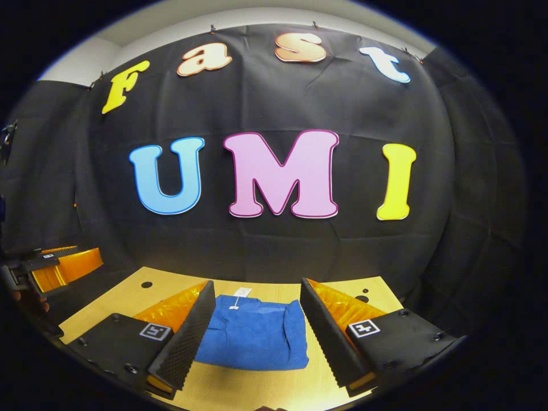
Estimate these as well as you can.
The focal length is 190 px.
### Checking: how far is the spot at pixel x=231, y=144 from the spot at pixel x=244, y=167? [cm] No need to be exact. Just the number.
10

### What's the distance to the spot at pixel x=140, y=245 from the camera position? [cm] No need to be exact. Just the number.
68

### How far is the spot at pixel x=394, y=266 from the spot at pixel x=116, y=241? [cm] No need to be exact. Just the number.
136

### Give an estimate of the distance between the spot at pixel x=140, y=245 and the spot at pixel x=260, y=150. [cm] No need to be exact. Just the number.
73

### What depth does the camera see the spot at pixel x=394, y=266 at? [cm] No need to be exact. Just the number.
65

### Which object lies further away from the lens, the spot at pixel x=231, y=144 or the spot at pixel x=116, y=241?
spot at pixel x=116, y=241

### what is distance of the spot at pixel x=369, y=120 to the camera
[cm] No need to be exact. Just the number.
51

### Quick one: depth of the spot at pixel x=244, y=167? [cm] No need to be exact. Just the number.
58

